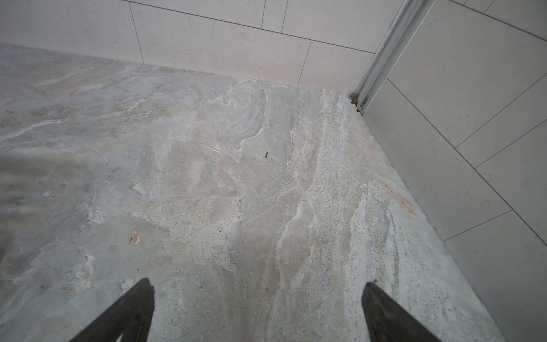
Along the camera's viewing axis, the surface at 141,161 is 225 mm out.
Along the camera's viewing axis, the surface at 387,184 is 278 mm out.
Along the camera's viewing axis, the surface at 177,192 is 210 mm out.
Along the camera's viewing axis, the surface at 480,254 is 247 mm out.
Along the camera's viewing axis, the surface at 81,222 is 175 mm out.
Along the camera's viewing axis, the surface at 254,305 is 159 mm out.
